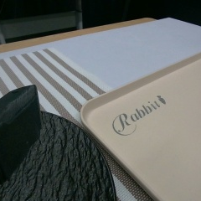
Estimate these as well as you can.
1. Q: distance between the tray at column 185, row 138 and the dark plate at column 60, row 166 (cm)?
About 14.4 cm, straight-line.
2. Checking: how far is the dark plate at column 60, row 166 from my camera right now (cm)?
16.5 cm.
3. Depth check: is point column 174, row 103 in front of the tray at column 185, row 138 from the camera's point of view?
no
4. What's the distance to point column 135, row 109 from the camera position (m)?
Around 0.248 m.
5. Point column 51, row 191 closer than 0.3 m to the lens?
yes
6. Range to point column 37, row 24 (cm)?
Estimated at 165.3 cm.
